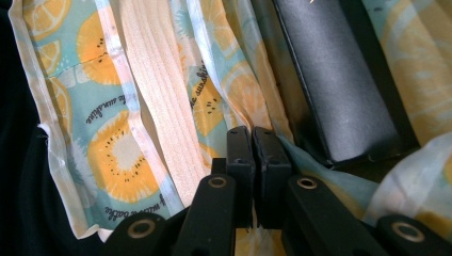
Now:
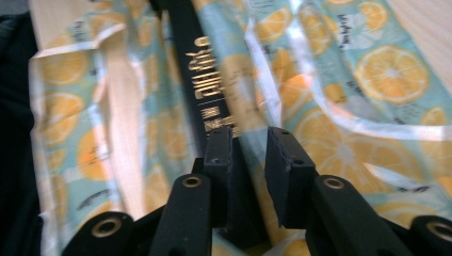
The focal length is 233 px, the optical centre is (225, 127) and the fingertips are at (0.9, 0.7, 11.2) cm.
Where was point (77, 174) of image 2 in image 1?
[81, 76]
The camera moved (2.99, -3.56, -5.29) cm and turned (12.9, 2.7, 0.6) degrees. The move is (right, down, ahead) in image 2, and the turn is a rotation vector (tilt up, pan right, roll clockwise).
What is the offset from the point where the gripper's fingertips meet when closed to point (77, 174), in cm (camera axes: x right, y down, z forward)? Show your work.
Match in image 1: (81, 76)
Lens distortion: small
Corrected for the turn = (81, 76) rotated by (-12.9, -2.7, -0.6) degrees = (69, 130)
Parallax in y = 130 − 174 = -44 px
Pixels from centre = 130 − 127 = 3 px
Depth = (focal length × move down − pixels from centre × move ahead) / parallax = (233 × (-3.56) − 3 × (-5.29)) / (-44) = (-829.48 − (-15.87)) / (-44) = -813.61 / (-44) = 18.5 cm
Right of the camera ≈ -11.9 cm
Down from the camera ≈ 3.7 cm
From the fingertips = (right, down, depth) − fingertips = (-11.9, 3.7, 18.5) − (0.9, 0.7, 11.2) = (-12.8, 3.0, 7.3) cm
Between the fingers? no
